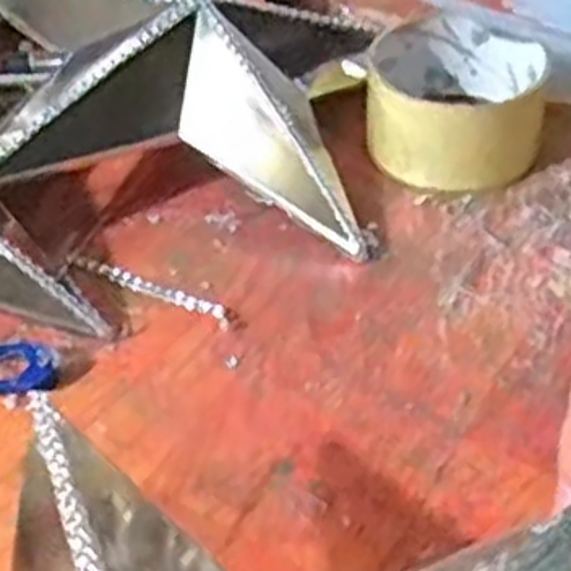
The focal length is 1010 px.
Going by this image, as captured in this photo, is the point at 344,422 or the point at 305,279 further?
the point at 305,279

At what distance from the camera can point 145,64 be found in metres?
0.47

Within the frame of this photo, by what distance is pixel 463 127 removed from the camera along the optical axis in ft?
1.43

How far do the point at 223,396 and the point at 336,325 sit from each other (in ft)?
0.18

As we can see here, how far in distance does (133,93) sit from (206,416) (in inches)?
7.05

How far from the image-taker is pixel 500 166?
448 millimetres

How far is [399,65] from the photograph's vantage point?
1.603 ft

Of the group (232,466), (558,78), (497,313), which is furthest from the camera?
(558,78)

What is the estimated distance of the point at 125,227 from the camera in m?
0.45

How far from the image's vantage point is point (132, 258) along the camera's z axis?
0.43 metres

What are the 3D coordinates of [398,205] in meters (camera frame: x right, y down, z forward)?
(0.050, -0.036, 0.455)

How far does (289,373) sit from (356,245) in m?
0.07

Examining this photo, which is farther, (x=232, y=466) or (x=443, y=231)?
(x=443, y=231)

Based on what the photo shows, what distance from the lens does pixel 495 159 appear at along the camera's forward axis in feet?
1.46

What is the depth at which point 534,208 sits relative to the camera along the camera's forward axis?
1.430 ft

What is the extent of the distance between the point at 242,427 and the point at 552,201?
179 mm

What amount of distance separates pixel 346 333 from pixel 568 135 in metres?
0.17

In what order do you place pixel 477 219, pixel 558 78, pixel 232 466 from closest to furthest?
1. pixel 232 466
2. pixel 477 219
3. pixel 558 78

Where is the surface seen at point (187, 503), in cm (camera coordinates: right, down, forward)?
(-3.3, 7.4, 34.2)

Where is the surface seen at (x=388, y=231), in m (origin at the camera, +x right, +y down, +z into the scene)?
(0.045, -0.023, 0.440)

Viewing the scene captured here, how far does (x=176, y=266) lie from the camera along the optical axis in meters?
0.43

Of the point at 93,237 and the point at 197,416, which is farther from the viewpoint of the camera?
the point at 93,237

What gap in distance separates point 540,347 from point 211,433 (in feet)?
0.42
